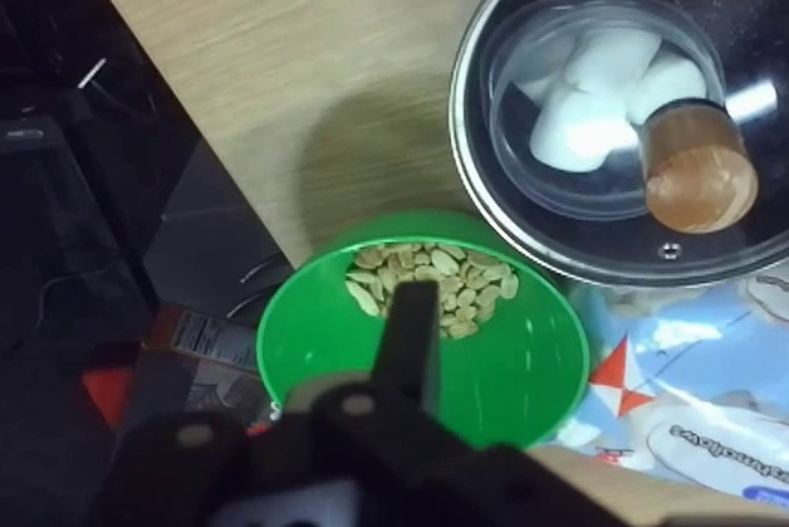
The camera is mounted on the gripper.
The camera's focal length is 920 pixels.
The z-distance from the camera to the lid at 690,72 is 33 cm.
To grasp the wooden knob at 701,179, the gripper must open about 3 cm.
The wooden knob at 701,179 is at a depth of 28 cm.
